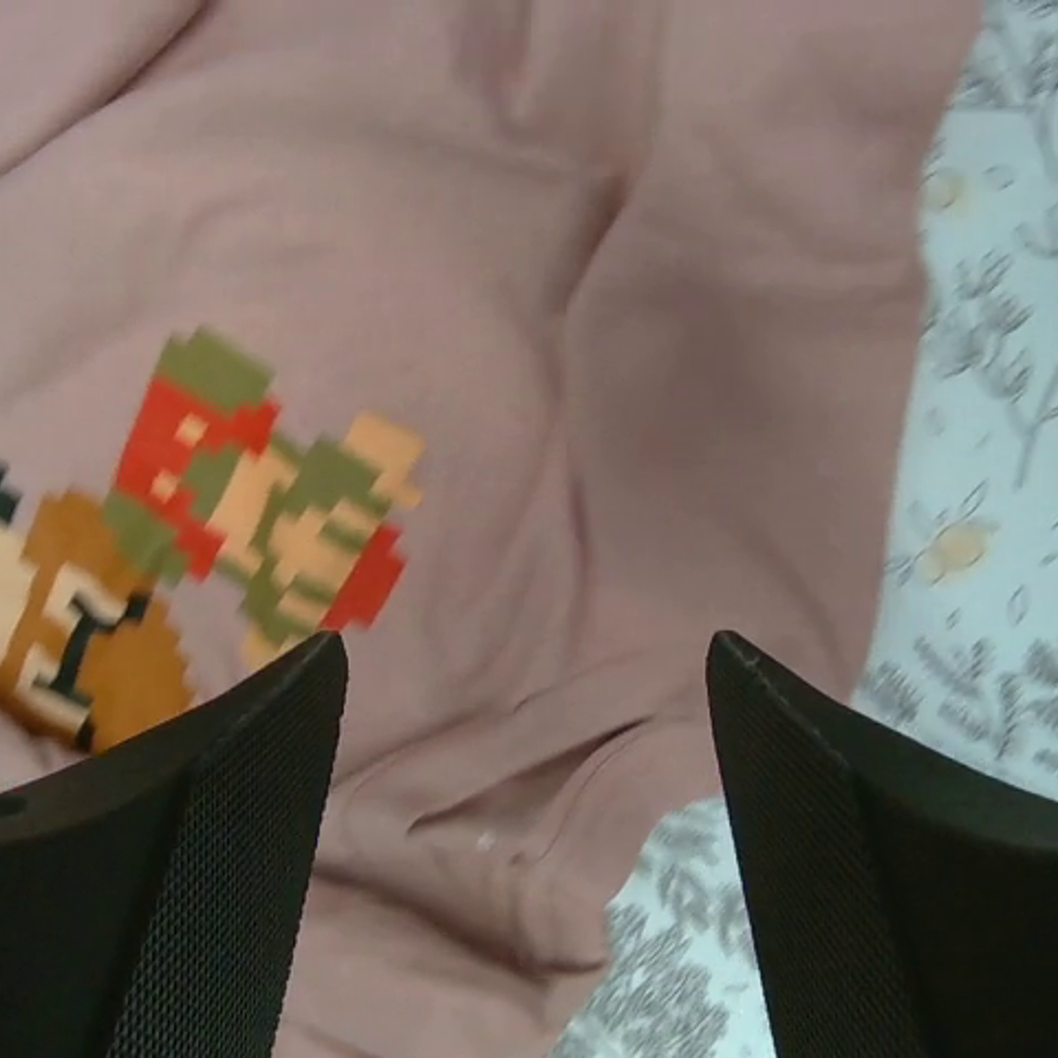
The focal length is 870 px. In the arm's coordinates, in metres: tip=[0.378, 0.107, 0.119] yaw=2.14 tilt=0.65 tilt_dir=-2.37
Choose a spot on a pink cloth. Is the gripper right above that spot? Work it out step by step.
Pink cloth: pixel (567, 258)
Going straight down, the gripper lands at: (584, 518)
Offset right in the picture ≈ -0.006 m
Offset up in the picture ≈ 0.072 m
Picture right, in the arm's axes = (cos(yaw), sin(yaw)) = (cos(2.14), sin(2.14)) = (-0.539, 0.842)
Picture up, in the arm's axes = (-sin(yaw), cos(yaw)) = (-0.842, -0.539)
Move = offset right * picture right + offset up * picture up = -0.006 * (-0.539, 0.842) + 0.072 * (-0.842, -0.539) = (-0.057, -0.044) m
Goal = tip + move = (0.378, 0.107) + (-0.057, -0.044) = (0.321, 0.063) m
Length of the move = sqrt((-0.057)^2 + (-0.044)^2) = 0.072 m
Lined up (within 0.02 m)? 0.072 >= 0.02, so no
